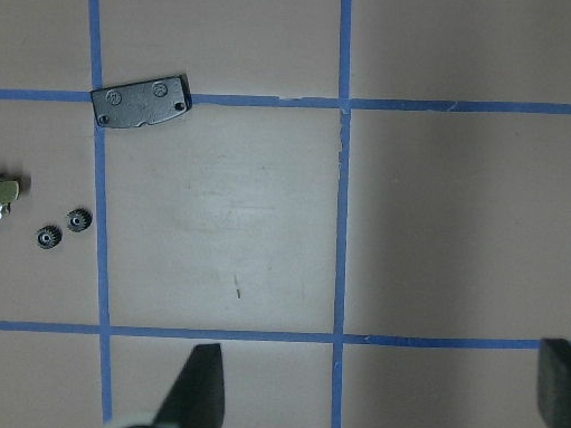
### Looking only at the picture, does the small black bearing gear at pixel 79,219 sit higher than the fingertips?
yes

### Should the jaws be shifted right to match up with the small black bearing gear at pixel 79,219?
no

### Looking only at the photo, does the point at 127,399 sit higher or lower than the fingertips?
lower

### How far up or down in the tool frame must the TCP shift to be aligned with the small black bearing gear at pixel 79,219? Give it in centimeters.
down 3.5 centimeters

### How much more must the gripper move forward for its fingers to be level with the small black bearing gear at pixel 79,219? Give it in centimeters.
about 35.0 centimeters

